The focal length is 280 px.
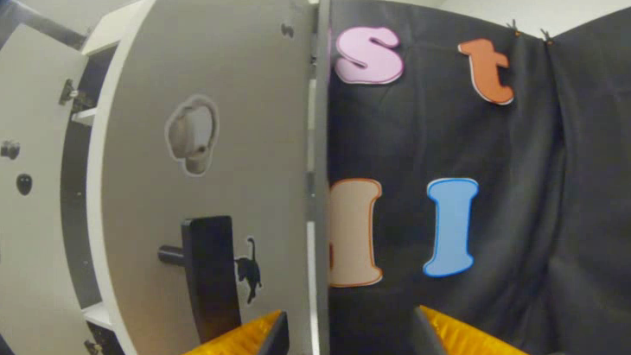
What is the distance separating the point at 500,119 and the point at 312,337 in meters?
0.81

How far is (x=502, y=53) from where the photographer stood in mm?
702

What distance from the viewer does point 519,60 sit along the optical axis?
69.1 cm

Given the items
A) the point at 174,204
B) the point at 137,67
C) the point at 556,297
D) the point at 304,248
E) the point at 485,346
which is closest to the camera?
the point at 485,346

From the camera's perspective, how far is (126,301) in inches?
3.63

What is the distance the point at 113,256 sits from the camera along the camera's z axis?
0.303ft

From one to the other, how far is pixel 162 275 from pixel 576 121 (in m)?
1.08

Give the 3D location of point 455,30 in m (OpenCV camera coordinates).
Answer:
(0.444, -0.571, 0.717)

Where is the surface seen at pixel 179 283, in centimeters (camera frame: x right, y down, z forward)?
(-7.6, 6.3, 12.8)

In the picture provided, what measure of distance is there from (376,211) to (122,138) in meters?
0.65

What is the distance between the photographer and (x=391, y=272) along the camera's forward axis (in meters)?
0.68

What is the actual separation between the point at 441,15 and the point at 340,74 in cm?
47.7

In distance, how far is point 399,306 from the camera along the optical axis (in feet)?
2.22

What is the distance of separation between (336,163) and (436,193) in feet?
0.93

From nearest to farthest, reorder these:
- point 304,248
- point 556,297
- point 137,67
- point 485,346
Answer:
point 485,346 < point 137,67 < point 304,248 < point 556,297

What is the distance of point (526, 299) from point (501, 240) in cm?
31.4

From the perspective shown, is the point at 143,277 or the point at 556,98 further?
the point at 556,98

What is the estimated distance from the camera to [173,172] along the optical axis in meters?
0.14

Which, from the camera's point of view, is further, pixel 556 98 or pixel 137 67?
pixel 556 98

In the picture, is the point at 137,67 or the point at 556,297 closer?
the point at 137,67

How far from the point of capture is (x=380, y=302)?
0.68 meters

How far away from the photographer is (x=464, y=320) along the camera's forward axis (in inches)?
26.47

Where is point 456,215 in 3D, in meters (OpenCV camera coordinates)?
(0.390, 0.115, 0.688)
